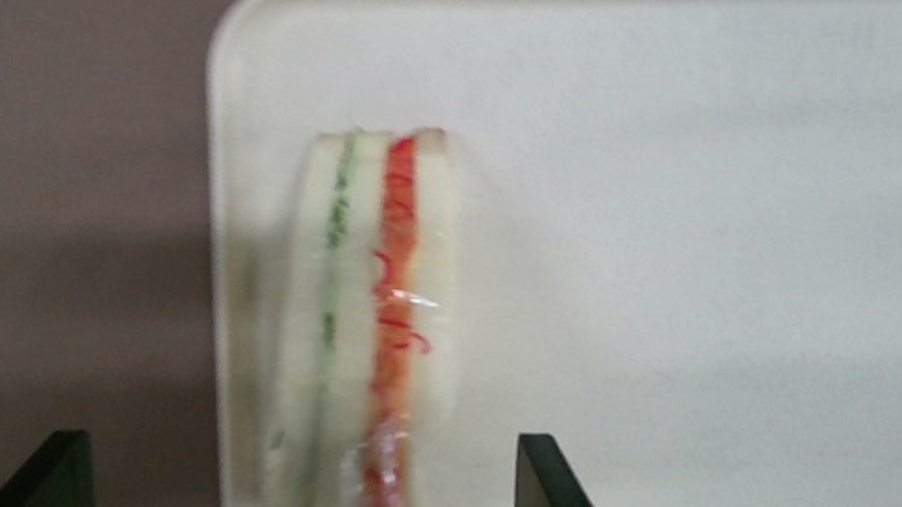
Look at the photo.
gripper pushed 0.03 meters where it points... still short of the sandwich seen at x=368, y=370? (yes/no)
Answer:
Yes
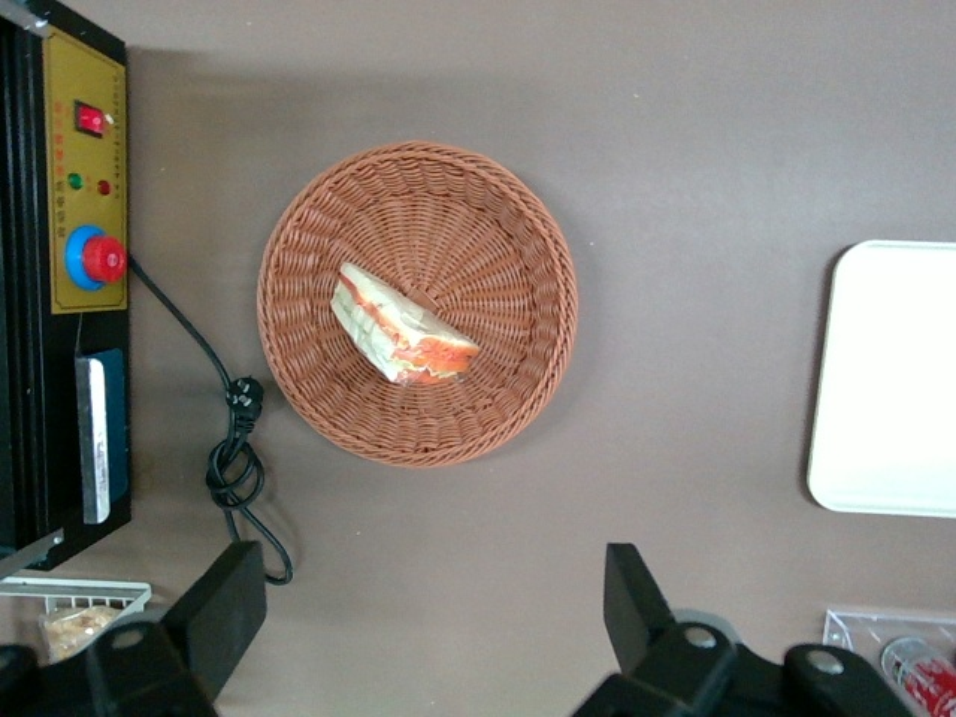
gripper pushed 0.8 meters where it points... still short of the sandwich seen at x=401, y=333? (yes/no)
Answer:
No
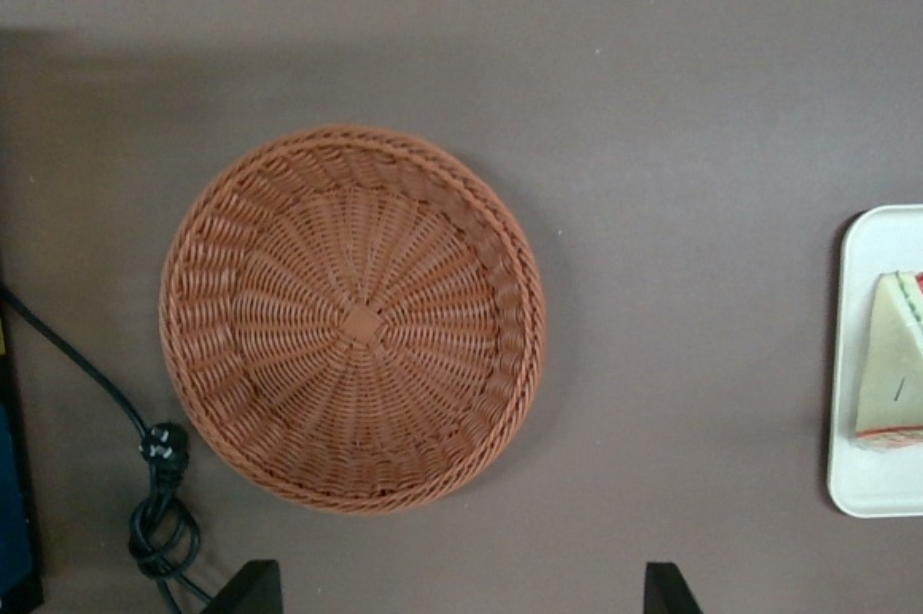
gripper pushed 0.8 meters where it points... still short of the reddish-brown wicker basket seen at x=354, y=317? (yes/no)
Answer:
No
